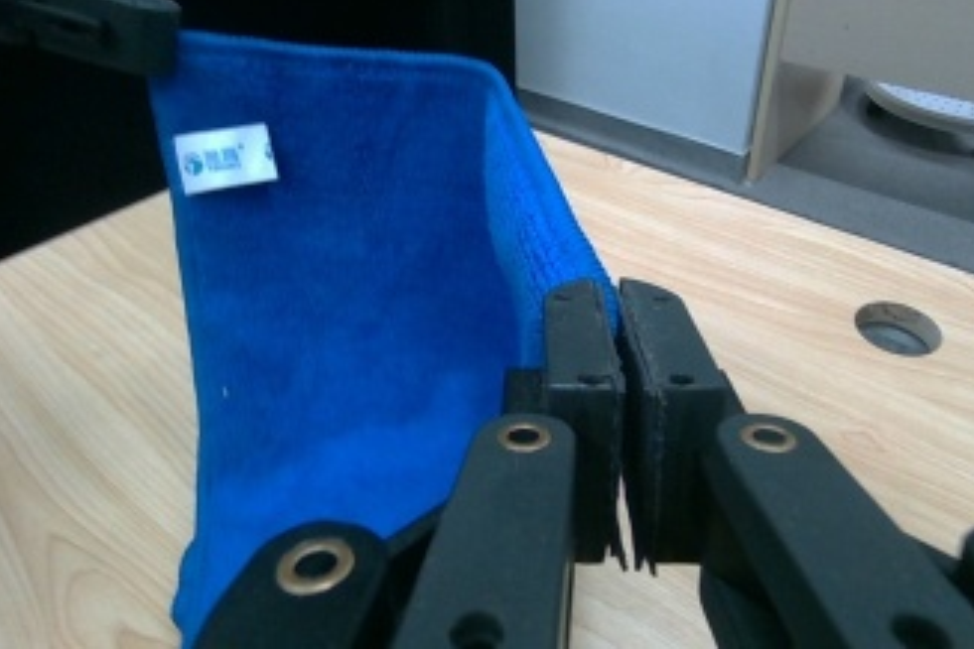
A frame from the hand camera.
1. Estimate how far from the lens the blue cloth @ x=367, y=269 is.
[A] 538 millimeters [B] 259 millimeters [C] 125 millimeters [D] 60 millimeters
B
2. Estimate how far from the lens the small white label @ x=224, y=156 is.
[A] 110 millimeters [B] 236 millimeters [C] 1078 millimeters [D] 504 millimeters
B
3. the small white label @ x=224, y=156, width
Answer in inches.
0.8 inches
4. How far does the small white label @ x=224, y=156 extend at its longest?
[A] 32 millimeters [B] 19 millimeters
A
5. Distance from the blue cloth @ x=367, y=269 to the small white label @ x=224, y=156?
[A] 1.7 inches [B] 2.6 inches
B
